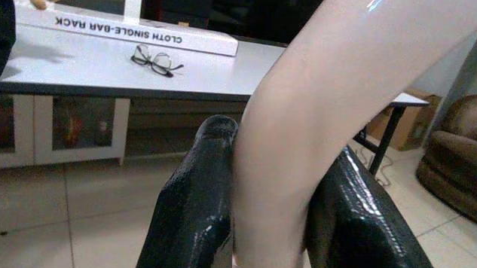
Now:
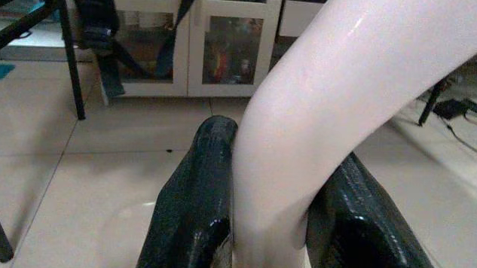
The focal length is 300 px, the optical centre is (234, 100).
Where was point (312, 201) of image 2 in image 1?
on the gripper
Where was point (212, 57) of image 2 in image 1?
[63, 122]
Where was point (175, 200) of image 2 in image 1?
on the gripper
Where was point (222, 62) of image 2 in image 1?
[76, 126]
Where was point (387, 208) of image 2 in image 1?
on the gripper
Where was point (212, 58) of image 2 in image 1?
[63, 123]
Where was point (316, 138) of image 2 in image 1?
moved
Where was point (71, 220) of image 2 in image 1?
out of view
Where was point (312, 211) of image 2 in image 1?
on the gripper
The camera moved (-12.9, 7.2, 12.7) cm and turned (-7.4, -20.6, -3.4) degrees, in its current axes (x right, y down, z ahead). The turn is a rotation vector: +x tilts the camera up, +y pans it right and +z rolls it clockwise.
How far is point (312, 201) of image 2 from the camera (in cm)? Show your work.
Match in image 1: it moves with the camera, so can't triangulate
Depth by eye ~ 6.9 cm
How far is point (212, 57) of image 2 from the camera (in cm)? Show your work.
Match in image 1: (63, 122)
Lens distortion: small
Without the rotation = (63, 122) rotated by (7.4, 20.6, 3.4) degrees = (186, 77)
Parallax in x = 186 - 212 = -26 px
Pixels from centre = 186 - 234 = -48 px
Depth = (focal length * move right - pixels from centre * move ahead) / parallax = (300 * (-12.9) - (-48) * 12.7) / (-26) = (-3870 - (-609.6)) / (-26) = -3260.4 / (-26) = 125.4 cm
